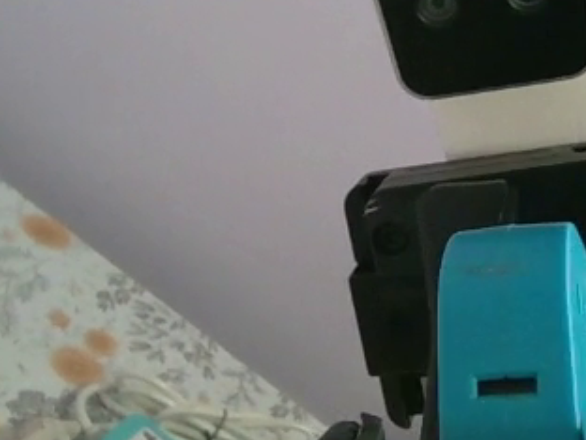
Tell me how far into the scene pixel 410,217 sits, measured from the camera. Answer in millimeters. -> around 173 mm
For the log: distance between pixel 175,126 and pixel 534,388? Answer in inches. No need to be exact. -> around 31 in
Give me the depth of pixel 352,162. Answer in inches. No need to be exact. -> around 31 in
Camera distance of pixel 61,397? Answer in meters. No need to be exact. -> around 0.66 m
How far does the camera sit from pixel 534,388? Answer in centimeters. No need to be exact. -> around 9 cm
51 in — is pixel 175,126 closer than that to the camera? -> yes
